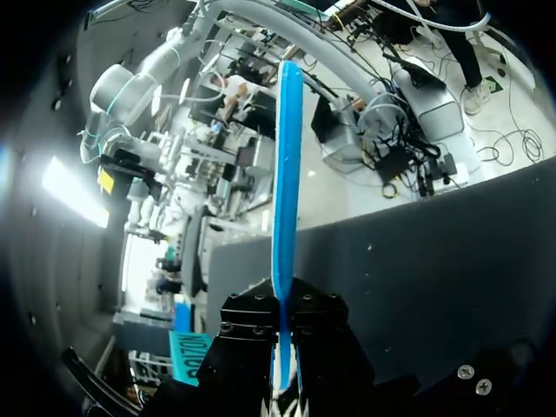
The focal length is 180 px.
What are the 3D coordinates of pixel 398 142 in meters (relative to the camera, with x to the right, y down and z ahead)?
(0.584, -0.360, 0.745)

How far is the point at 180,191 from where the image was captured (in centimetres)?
399.0

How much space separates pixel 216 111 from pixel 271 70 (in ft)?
7.253

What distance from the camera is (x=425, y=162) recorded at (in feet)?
2.053

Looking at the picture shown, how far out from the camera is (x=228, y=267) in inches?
20.29

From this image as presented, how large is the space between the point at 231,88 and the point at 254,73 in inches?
60.95

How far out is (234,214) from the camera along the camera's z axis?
9.044 ft

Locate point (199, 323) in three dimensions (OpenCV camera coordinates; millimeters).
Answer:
(-639, 845, 1119)

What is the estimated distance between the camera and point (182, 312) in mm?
1174

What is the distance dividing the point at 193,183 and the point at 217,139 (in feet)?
5.629

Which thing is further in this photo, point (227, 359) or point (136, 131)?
point (136, 131)

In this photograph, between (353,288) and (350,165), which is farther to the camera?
(350,165)

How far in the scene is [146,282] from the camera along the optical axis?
12.638ft

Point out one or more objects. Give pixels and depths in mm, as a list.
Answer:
- insole (287, 174): 75 mm

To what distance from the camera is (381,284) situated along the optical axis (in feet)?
0.500

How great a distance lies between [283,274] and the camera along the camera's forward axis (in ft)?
0.274

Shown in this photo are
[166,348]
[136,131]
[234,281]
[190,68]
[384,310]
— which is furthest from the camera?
[190,68]

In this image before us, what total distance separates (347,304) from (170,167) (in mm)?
1884
